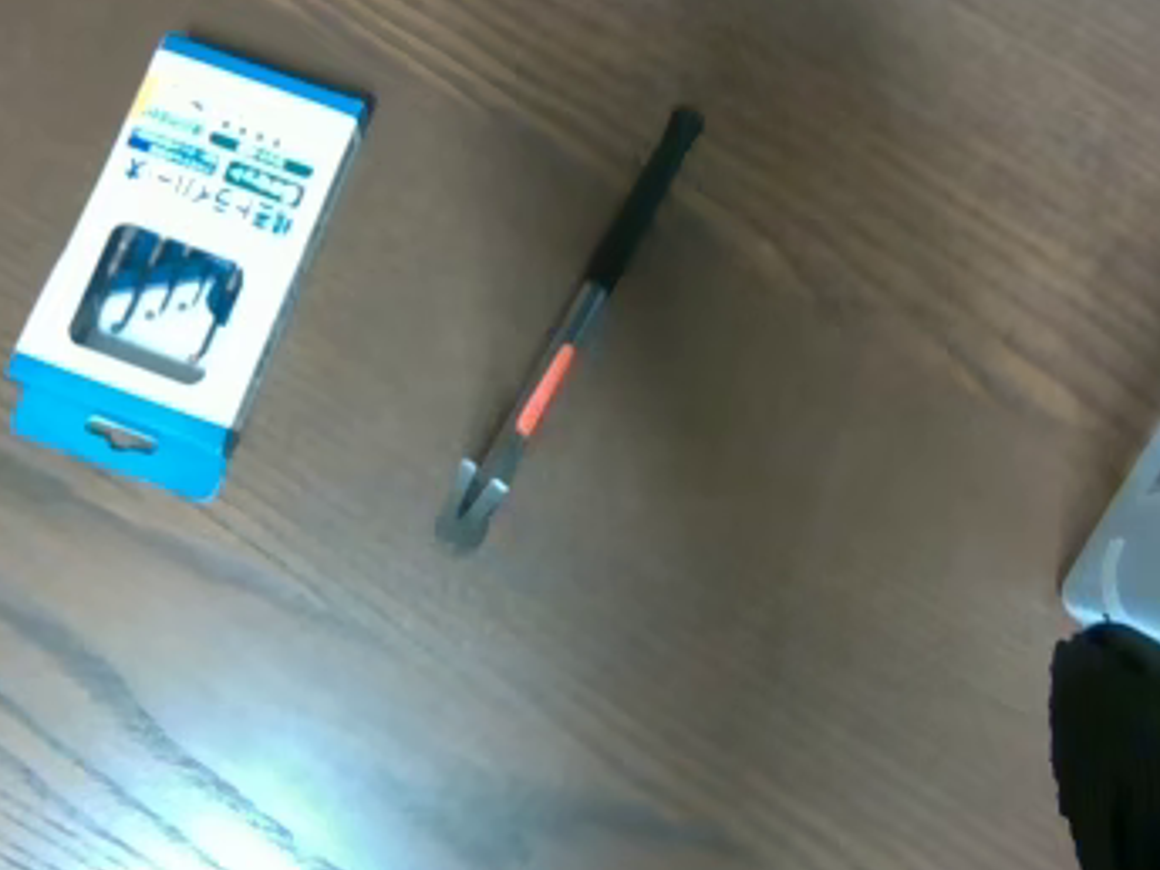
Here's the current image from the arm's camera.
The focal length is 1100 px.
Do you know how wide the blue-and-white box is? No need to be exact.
78 mm.

